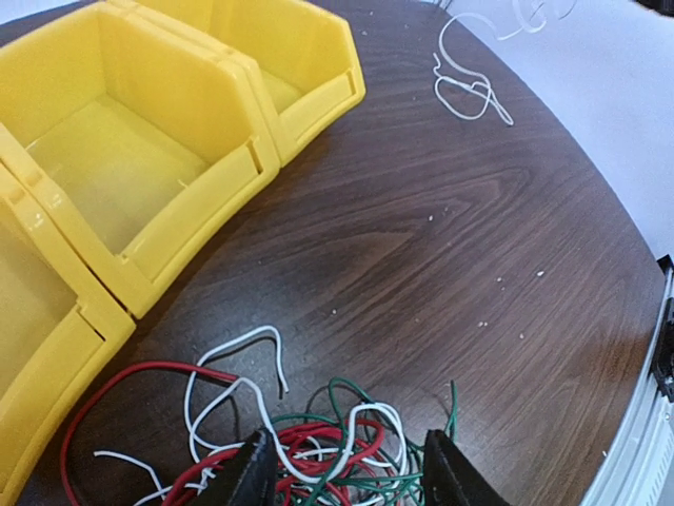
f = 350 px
Looking at this photo, would you say the spot at 258,482 is nearer to the camera than the spot at 608,24? Yes or no?
yes
How far away does the spot at 511,357 sit from the point where this was shot?
24.0 cm
Which is nearest the camera out of the spot at 132,190 and the spot at 536,327?
the spot at 132,190
